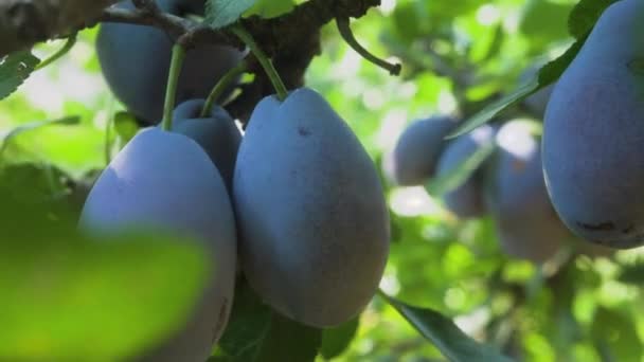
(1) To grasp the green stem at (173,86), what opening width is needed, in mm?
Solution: 2
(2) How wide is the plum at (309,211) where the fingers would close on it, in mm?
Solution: 33
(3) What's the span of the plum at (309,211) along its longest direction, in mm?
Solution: 53
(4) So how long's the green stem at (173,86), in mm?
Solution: 21
